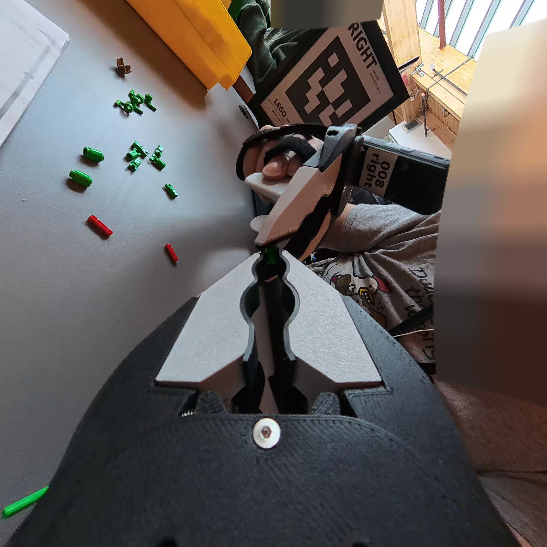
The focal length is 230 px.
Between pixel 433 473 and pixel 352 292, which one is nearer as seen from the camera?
pixel 433 473

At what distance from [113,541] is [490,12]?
7.65 meters

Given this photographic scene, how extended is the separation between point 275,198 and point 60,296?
135 millimetres

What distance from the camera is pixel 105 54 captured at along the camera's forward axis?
0.24 m

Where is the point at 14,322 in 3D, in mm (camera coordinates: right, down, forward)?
(-118, 22, 105)

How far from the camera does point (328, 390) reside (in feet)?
0.21

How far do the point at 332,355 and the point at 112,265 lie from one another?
151mm

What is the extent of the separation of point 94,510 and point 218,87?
0.64 m

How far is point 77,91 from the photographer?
0.613ft

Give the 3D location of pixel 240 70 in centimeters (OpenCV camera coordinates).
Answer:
(-5.9, -36.0, 40.7)

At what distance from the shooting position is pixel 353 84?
0.54 m

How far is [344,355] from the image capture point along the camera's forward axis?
0.233 ft

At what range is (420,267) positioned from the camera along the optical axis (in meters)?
0.35

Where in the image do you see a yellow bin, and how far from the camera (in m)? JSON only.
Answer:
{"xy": [189, 38], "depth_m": 0.360}

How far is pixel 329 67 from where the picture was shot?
0.54m

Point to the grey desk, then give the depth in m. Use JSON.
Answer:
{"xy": [59, 296], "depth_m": 0.122}

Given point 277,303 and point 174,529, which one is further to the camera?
point 277,303

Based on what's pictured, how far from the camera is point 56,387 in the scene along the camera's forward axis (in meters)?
0.11
